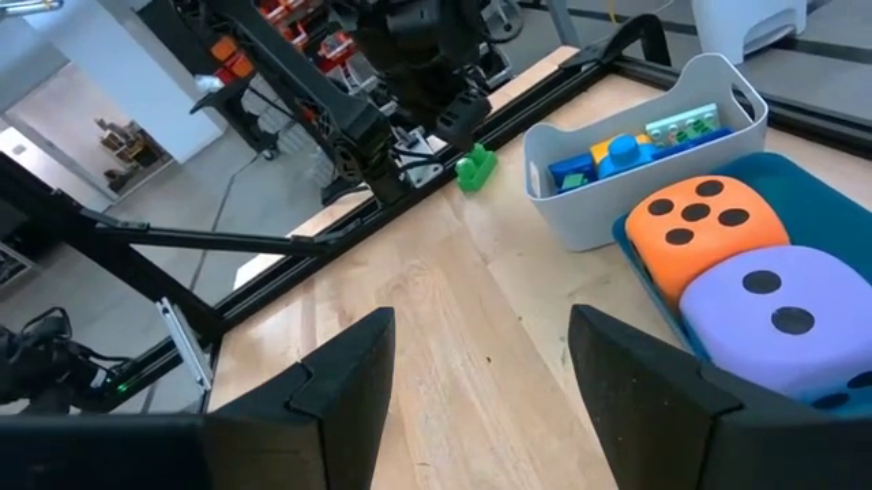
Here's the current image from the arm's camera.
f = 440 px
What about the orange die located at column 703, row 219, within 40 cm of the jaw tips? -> yep
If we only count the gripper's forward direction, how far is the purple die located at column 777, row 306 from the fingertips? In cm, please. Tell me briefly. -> About 10.6 cm.
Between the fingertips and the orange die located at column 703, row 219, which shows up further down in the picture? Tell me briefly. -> The fingertips are further down in the picture.
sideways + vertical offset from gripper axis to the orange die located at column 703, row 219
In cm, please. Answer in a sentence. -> Go 16.2 cm to the right and 2.7 cm down.
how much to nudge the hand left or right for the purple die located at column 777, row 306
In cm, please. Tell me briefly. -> Close to 16.7 cm to the right.
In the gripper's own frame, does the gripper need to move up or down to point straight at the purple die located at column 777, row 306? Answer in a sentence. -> For pointing at the purple die located at column 777, row 306, the required vertical shift in the gripper frame is down.
